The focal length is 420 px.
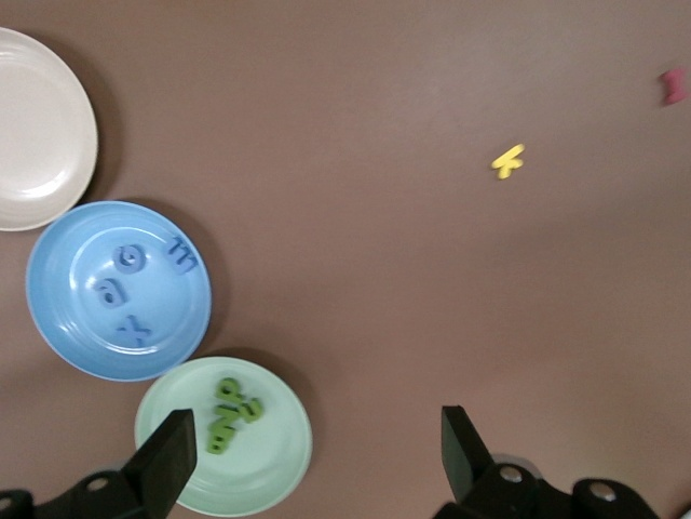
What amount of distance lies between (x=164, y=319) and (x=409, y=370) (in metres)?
0.285

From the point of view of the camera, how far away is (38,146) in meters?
0.441

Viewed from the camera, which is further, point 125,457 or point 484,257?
point 125,457

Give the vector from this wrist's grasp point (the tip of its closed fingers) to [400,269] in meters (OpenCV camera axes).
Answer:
(0.068, -0.050, 0.300)

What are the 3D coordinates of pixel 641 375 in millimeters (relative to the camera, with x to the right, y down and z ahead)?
(344, 134, 484)

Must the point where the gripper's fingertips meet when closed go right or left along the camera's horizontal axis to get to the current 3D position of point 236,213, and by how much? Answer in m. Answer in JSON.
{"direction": "left", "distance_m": 0.110}

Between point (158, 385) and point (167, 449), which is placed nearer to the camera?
point (167, 449)

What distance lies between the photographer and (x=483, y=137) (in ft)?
1.445

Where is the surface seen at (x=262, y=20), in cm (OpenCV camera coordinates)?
(-8.6, -24.5, 42.2)

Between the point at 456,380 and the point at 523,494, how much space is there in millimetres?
405

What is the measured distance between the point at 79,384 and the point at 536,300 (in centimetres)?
53.8

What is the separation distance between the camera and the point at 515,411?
491mm

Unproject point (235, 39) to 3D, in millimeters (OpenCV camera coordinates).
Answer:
(-115, -227, 425)

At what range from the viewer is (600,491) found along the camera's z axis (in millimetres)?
94

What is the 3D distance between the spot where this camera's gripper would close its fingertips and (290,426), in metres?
0.352

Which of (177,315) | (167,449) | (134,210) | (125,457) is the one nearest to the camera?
(167,449)

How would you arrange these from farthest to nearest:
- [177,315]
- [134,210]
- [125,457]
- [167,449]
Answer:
[125,457]
[177,315]
[134,210]
[167,449]

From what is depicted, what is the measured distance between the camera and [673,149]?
44.1 cm

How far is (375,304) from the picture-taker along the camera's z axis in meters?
0.470

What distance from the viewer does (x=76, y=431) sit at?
498 millimetres

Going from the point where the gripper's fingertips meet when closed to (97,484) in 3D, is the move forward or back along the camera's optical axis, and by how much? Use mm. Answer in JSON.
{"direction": "back", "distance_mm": 62}

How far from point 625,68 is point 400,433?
0.467 m

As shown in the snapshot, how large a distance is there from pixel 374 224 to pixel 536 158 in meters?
0.186

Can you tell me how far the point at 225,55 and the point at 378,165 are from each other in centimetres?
19.5

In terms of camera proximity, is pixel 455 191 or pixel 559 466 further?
pixel 559 466

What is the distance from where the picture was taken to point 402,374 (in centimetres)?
48.3

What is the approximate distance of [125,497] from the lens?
97 millimetres
